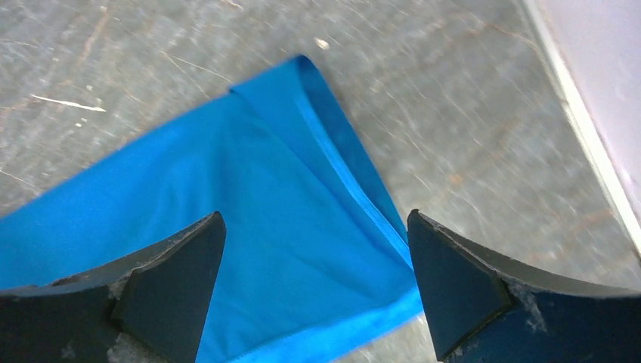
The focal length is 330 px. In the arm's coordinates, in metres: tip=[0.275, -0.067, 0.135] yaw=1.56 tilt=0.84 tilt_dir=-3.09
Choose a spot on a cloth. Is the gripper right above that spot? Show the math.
Cloth: pixel (259, 158)
Spot straight below the gripper: (328, 194)
Error right in the image ≈ -0.059 m
Error up in the image ≈ 0.030 m
Image right, in the arm's axes = (cos(yaw), sin(yaw)) = (cos(1.56), sin(1.56)) = (0.011, 1.000)
Image up, in the arm's axes = (-sin(yaw), cos(yaw)) = (-1.000, 0.011)
Move = error right * image right + error up * image up = -0.059 * (0.011, 1.000) + 0.030 * (-1.000, 0.011) = (-0.031, -0.059) m
New position = tip + move = (0.275, -0.067) + (-0.031, -0.059) = (0.244, -0.126) m
Distance to move = sqrt((-0.031)^2 + (-0.059)^2) = 0.067 m
Lined up (within 0.02 m)? 0.067 >= 0.02, so no
